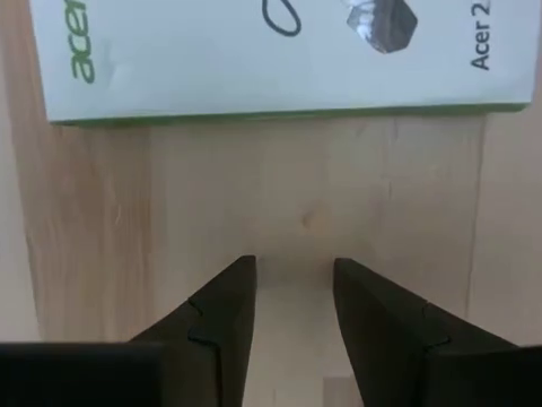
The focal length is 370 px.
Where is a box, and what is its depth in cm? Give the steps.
Pixel: (148, 58)
Edges: (40, 61), (535, 61)
Size in the image = 535 - 40 = 495 px
Real size ≈ 10.2 cm
Depth = focal length · real size / size in the image = 370 · 10.2 / 495 = 7.6 cm
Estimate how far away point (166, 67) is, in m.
0.074
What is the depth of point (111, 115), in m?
0.076
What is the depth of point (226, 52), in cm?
7.4
